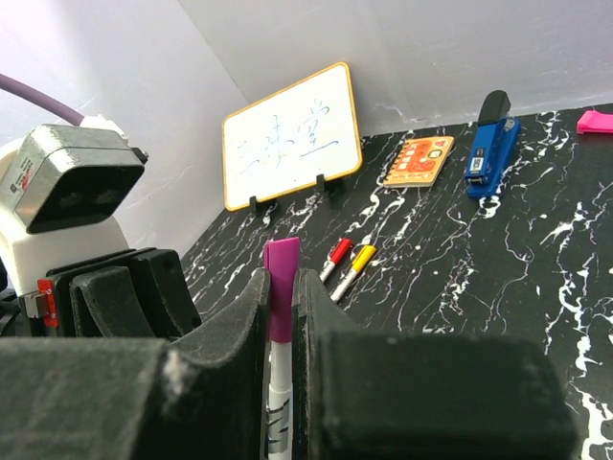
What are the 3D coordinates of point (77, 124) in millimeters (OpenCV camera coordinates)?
(-116, -55, 188)

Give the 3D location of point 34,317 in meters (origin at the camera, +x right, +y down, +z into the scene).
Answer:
(-0.110, 0.034, 0.150)

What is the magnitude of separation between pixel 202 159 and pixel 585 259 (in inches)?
28.06

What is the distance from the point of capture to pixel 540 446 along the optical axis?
29mm

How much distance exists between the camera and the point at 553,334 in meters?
0.311

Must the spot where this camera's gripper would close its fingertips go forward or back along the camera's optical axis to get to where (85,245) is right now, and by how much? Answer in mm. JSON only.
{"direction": "forward", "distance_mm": 27}

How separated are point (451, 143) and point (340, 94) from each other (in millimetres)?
212

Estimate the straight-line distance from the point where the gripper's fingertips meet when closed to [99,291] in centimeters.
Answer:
7.7

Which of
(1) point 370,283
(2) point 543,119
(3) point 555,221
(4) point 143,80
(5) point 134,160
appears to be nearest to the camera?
(5) point 134,160

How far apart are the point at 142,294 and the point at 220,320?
4.45 inches

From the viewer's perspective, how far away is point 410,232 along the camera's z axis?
483mm

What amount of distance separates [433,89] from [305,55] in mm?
251

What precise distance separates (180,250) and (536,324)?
26.37 inches

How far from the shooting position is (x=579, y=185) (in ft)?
1.306

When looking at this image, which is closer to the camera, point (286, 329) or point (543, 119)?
point (286, 329)

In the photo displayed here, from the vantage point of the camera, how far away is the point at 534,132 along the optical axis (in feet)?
1.607

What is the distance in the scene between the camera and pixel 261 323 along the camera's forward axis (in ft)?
0.296

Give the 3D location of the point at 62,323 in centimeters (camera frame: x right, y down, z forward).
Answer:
(-9.9, 3.6, 15.1)

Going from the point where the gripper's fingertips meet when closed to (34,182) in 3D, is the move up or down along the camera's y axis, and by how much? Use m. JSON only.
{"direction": "up", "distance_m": 0.036}

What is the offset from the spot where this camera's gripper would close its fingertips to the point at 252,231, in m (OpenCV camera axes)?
(-0.094, -0.021, 0.552)

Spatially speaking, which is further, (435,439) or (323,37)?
(323,37)

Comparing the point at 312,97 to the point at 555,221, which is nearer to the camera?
the point at 555,221

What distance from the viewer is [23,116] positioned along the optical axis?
0.611 m

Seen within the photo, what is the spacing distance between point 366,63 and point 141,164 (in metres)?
0.572

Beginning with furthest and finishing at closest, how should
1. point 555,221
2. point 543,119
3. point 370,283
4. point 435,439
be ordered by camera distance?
point 543,119, point 370,283, point 555,221, point 435,439

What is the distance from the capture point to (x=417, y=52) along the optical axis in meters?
0.578

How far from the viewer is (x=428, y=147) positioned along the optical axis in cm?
57.6
